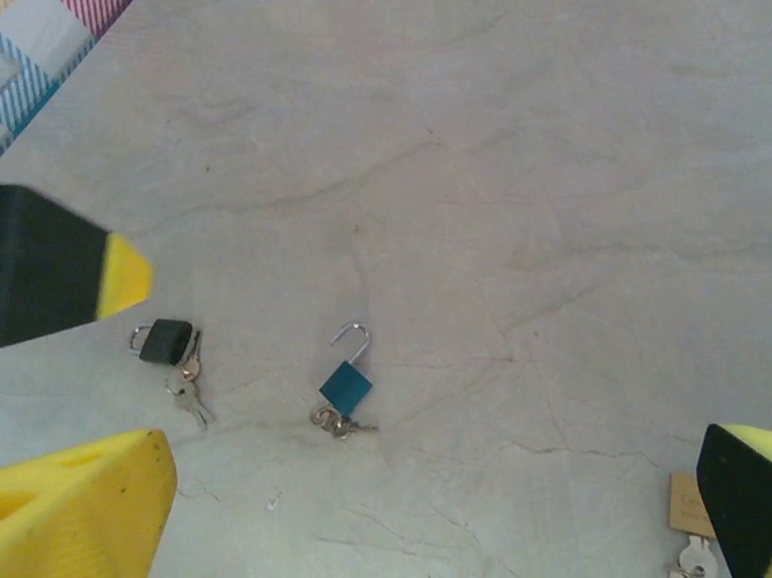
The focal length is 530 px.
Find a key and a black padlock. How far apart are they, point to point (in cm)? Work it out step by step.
Key: at (187, 401), depth ≈ 35.9 cm
Black padlock: at (167, 340), depth ≈ 37.3 cm
Gap in the image plane ≈ 4.4 cm
Depth gap = 37.3 − 35.9 = 1.4 cm
Straight-line distance = √(gap in the image plane² + depth gap²) = √(4.4² + 1.4²) = 4.6 cm
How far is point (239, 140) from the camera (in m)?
0.49
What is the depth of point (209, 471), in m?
0.33
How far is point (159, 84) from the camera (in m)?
0.58
